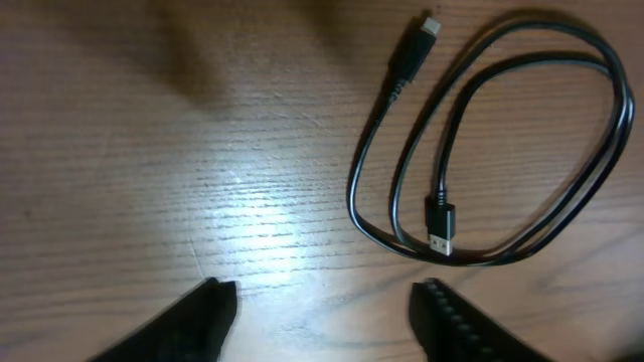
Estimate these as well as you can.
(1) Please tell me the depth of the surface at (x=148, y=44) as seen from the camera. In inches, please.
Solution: 4.7 in.
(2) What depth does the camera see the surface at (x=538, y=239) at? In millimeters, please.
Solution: 227 mm.
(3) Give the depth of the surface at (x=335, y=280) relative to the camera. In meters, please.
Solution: 0.197 m.
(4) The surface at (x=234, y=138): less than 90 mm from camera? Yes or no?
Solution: No.
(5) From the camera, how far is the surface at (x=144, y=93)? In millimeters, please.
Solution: 127 mm.
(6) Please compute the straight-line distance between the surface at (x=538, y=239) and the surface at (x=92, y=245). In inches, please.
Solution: 10.6 in.
